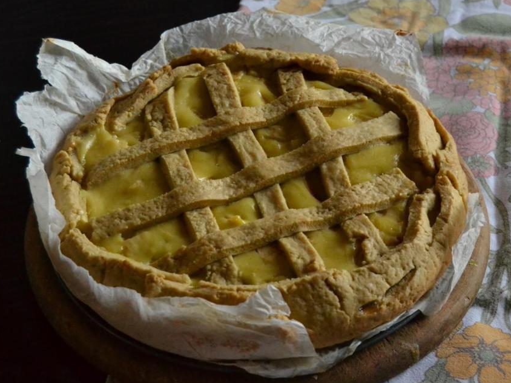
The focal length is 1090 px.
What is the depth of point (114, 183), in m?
0.722
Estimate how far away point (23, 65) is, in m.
0.906
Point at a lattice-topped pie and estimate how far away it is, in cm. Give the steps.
Location: (264, 189)
Edges: (54, 167), (463, 207)
Apparent size = √((463 − 54)² + (207 − 167)²) = 411 px
Actual size ≈ 26.8 cm
Distance = focal length × actual size ÷ apparent size = 1090 × 26.8 ÷ 411 = 71.1 cm
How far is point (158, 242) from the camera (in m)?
0.686
